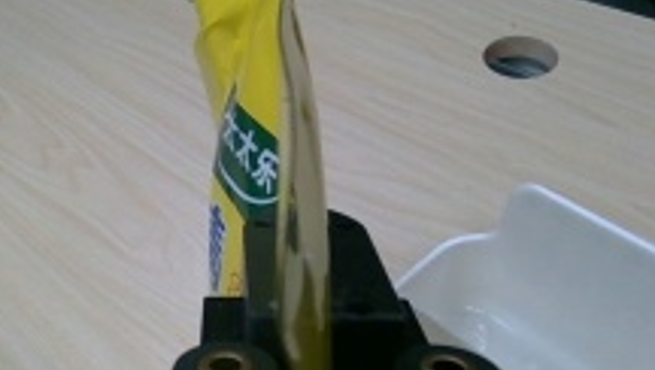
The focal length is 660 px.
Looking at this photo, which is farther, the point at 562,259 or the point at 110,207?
the point at 110,207

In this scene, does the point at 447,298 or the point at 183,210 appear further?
the point at 183,210

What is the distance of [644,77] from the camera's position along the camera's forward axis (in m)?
0.467

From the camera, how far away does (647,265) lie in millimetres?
264

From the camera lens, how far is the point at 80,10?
0.592 m

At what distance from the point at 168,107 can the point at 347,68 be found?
0.445 feet

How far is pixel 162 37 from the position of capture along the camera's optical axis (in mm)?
548

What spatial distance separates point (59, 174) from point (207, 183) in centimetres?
11.2

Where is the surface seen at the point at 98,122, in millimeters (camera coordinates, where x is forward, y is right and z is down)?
(480, -173, -47)

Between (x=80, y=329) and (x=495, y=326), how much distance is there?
22.3 centimetres

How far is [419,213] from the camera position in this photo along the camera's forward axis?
1.310 ft

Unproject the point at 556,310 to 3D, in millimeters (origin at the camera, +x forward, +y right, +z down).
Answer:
(313, 102, 57)

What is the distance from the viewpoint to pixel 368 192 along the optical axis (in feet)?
1.359

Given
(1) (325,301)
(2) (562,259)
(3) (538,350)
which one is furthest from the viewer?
(3) (538,350)

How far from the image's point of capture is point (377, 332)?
0.261ft

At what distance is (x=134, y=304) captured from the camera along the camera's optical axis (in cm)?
36.7

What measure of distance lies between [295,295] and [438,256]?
24.5 cm
